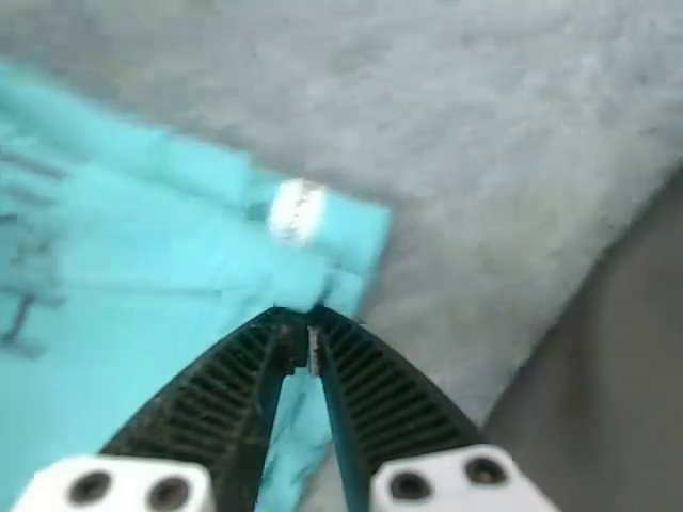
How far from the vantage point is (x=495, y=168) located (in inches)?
4.98

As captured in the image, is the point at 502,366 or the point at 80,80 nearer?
the point at 80,80

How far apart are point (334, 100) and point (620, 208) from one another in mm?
81

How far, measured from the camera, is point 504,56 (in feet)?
0.39

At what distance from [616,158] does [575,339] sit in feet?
0.16

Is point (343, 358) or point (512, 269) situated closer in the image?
point (343, 358)

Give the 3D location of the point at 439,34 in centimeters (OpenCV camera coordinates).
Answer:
(2.5, -5.1, 11.6)

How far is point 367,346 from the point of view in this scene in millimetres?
112

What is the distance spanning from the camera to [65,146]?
0.391 feet

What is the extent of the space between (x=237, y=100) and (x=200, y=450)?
0.08 m

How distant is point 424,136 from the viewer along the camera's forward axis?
0.406 ft

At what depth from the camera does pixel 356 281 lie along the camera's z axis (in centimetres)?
12.9

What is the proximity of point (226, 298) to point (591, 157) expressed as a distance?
10.2cm

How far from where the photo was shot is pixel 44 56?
117 millimetres

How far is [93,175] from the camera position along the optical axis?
0.12 meters

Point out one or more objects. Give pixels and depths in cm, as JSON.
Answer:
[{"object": "teal shirt", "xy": [129, 268], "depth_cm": 12.7}, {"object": "white tag", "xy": [297, 209], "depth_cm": 12.3}]

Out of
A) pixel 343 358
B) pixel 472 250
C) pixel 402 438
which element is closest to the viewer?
pixel 402 438

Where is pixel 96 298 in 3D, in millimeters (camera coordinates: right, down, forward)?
(-64, 13, 130)
